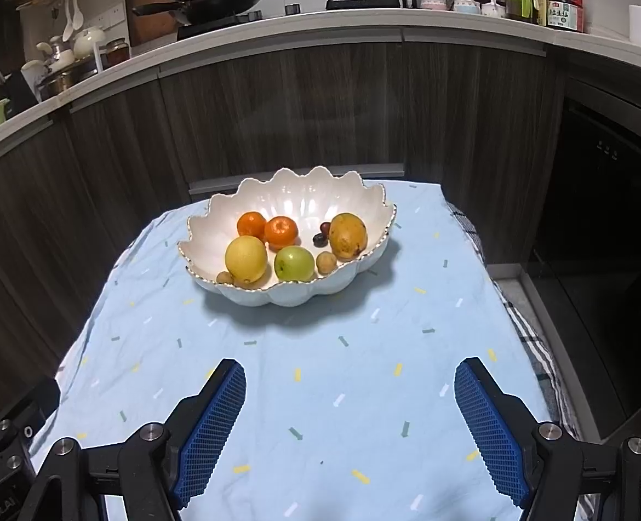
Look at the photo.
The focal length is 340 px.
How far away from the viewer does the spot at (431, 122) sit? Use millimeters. 712 millimeters
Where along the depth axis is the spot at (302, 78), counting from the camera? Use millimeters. 677 millimeters
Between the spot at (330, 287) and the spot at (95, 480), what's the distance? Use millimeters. 301 millimeters
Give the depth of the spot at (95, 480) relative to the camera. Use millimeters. 58 millimeters
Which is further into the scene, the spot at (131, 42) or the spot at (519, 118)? The spot at (131, 42)
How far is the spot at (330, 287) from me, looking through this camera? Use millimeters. 350 millimeters
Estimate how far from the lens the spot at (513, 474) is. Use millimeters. 58 millimeters
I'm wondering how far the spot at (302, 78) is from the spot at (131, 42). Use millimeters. 964 millimeters
